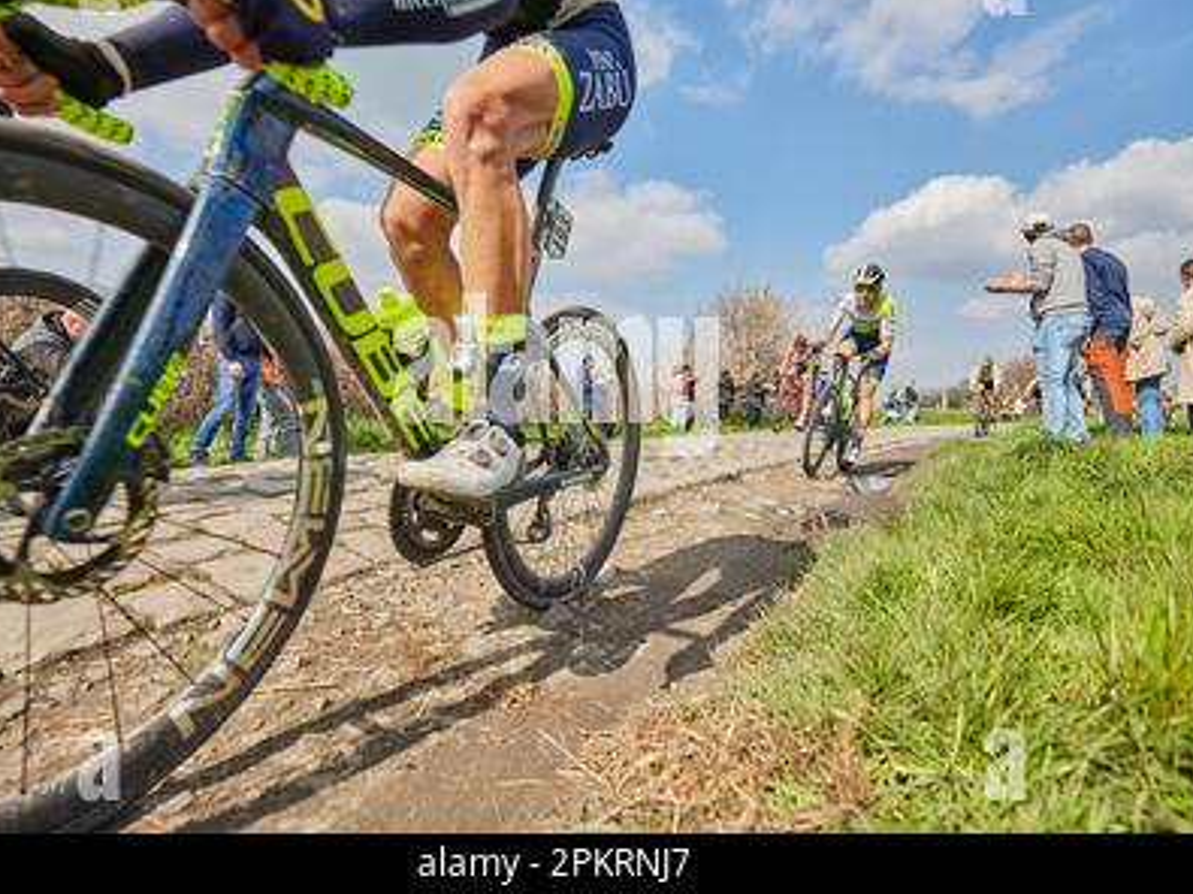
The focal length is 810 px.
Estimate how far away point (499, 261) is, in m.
0.852
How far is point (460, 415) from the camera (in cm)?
85.7
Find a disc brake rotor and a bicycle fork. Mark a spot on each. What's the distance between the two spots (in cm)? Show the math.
Disc brake rotor: pixel (22, 508), depth ~ 58.4 cm
Bicycle fork: pixel (161, 318), depth ~ 61.9 cm
Offset in the image plane ~ 16.4 cm
Depth offset = 61.9 - 58.4 = 3.5 cm
Straight-line distance = sqrt(offset in the image plane**2 + depth offset**2) = sqrt(16.4**2 + 3.5**2) = 16.8 cm
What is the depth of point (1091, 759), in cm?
54.2
